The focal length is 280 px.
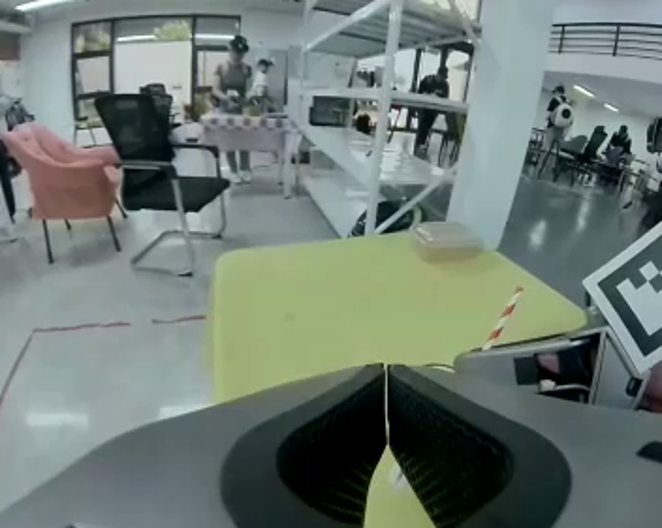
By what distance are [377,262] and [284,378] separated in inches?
12.47

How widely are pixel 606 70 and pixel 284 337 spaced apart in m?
7.13

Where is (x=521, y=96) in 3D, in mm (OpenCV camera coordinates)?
(833, -738, 949)

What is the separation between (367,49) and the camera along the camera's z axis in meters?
2.00

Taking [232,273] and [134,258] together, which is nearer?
[232,273]

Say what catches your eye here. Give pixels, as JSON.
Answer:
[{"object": "straw", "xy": [504, 316]}]

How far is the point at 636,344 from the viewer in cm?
10.0

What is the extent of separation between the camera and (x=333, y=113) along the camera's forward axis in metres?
5.15

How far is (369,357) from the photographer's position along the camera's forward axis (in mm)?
390

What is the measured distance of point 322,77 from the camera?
484.1 cm

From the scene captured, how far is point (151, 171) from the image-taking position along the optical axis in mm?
1622

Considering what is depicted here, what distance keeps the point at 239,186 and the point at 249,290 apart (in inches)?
110.79

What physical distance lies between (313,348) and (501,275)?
1.439 ft

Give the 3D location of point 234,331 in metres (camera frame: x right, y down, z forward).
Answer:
(-0.143, 0.100, 0.421)

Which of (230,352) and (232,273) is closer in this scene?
(230,352)

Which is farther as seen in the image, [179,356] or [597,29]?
[597,29]

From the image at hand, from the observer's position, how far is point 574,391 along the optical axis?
0.455 feet

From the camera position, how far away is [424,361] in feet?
1.25
